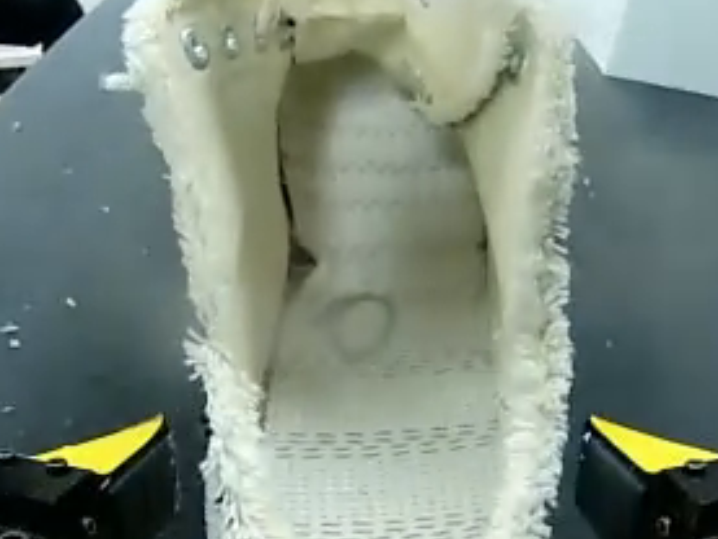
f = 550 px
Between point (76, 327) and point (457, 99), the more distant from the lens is point (76, 327).
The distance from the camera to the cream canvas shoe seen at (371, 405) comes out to 143 millimetres.
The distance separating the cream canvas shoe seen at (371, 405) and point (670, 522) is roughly 87 millimetres.
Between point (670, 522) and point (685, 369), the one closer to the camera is point (670, 522).
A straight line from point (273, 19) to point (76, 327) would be 116 millimetres long.
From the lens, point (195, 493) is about 130 millimetres away.
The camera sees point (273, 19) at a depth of 149 millimetres.
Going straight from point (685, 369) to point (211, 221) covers 160 millimetres.
